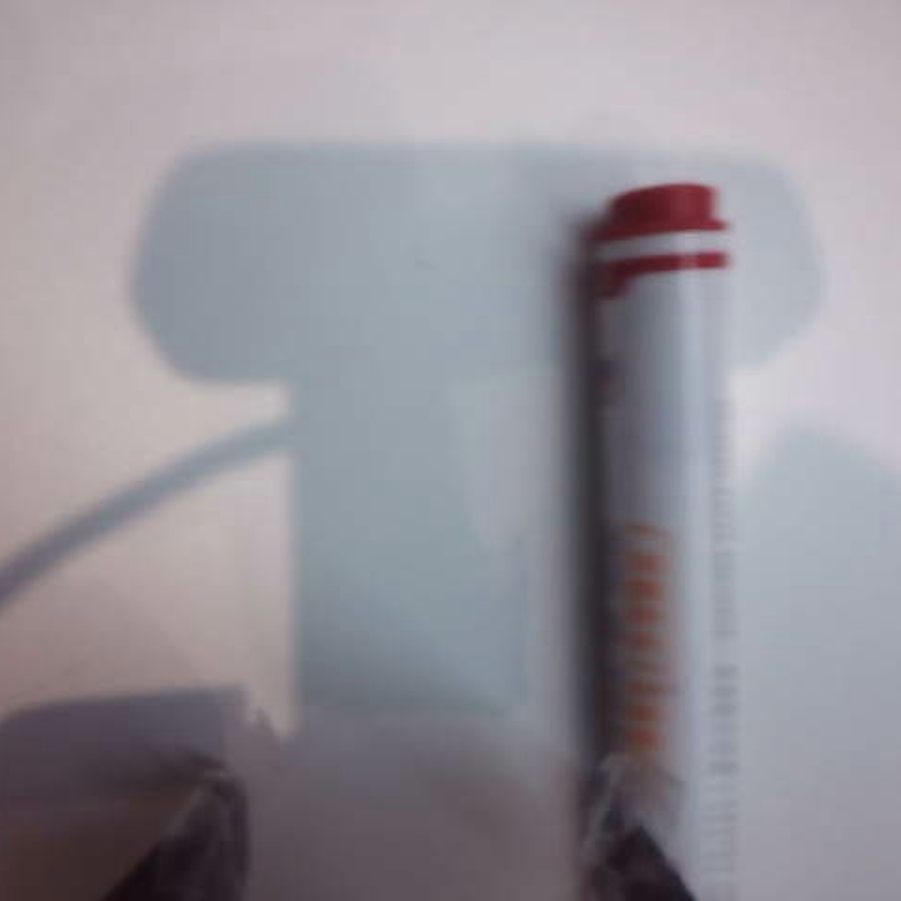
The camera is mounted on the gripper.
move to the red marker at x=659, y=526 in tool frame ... 2.8 centimeters right, 1.7 centimeters up and 2.5 centimeters forward
